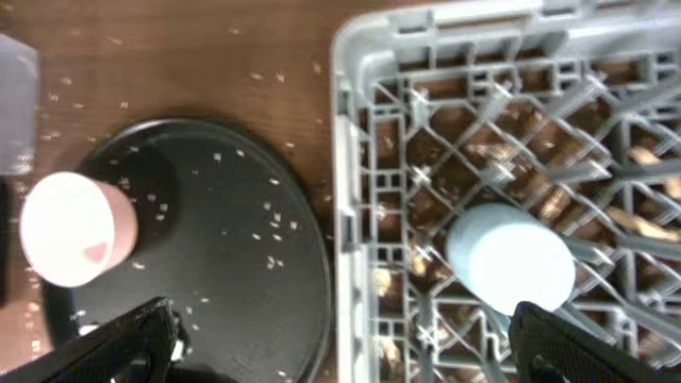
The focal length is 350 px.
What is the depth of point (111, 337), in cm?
7.0
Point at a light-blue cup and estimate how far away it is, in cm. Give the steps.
Position in the image: (511, 259)
Edge pixels: (481, 300), (540, 222)
Span in the image = sqrt((540 - 481)^2 + (300 - 222)^2) = 98 px
Physical span: about 5.8 cm
Distance from the camera = focal length * physical span / span in the image = 350 * 5.8 / 98 = 20.7 cm
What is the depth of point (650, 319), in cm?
24.4
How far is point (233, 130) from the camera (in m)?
0.360
